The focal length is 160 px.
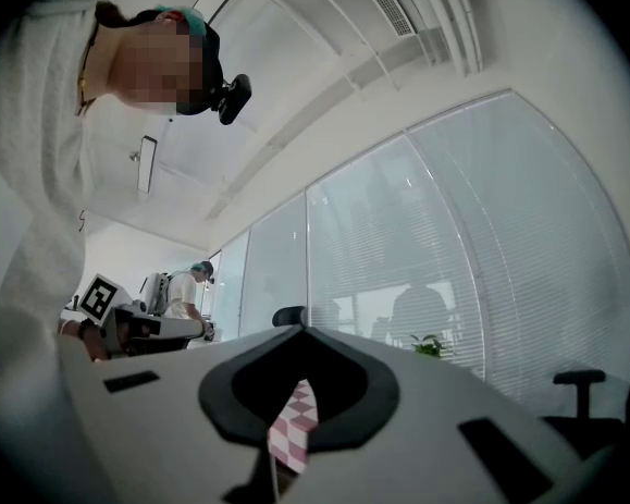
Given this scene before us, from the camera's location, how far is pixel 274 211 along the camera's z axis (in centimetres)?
198.7

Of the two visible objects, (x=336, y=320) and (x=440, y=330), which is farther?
(x=336, y=320)

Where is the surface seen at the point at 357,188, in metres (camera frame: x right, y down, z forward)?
(0.348, -0.512, 1.264)

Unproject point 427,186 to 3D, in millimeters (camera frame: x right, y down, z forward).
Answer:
(725, -414, 903)

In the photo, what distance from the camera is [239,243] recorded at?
2438mm

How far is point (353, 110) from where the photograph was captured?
5.072 feet

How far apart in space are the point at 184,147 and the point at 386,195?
3.007 meters

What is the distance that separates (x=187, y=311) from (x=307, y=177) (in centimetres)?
184.1

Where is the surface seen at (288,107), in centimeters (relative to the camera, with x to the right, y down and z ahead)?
(-32.7, -192.1, 172.4)

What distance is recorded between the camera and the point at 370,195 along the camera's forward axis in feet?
3.846

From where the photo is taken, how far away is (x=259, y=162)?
2530 mm

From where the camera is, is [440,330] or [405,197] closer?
[440,330]

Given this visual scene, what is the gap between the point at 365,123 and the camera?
1.378 m

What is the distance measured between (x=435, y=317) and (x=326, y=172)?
1.480 m

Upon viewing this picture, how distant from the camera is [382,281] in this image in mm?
963

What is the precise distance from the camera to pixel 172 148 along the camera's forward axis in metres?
1.834

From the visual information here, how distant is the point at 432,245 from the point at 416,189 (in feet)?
1.286

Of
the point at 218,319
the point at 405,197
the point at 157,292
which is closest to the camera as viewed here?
the point at 405,197

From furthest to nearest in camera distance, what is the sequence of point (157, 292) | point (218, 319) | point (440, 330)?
point (218, 319) → point (157, 292) → point (440, 330)

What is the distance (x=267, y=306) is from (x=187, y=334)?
149.5 centimetres

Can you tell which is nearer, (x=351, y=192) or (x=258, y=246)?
(x=351, y=192)

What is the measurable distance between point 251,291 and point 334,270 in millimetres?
1131

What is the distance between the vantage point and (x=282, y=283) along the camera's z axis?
60.24 inches
